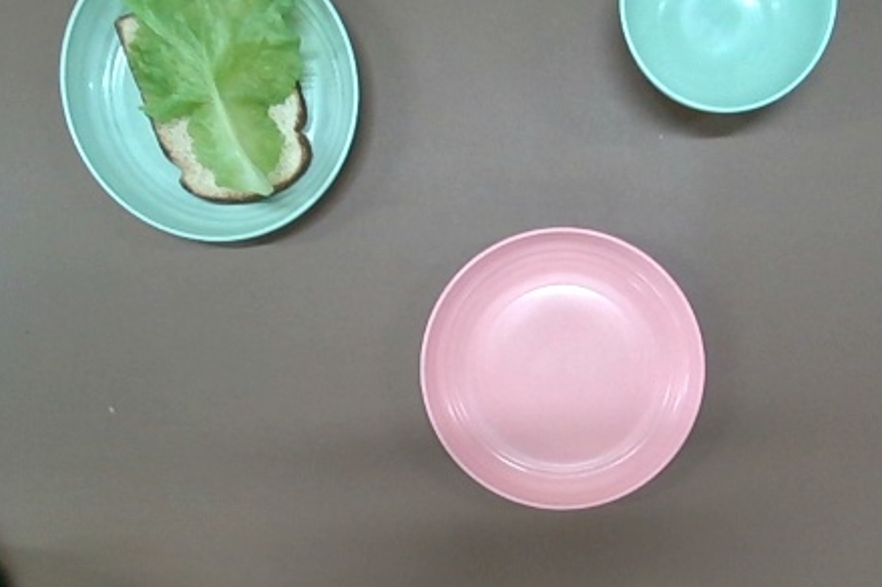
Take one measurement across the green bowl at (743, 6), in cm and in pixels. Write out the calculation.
True size: about 13.5 cm
Endpoints: (619, 6), (836, 6)
Size in the image = 836 - 619 = 217 px
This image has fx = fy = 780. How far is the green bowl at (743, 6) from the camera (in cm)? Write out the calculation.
Depth = focal length * true size / size in the image = 780 * 13.5 / 217 = 48.5 cm
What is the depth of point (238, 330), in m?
0.564
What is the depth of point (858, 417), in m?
0.569
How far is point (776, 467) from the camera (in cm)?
57.6
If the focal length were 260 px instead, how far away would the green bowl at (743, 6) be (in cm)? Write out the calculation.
Depth = focal length * true size / size in the image = 260 * 13.5 / 217 = 16.2 cm
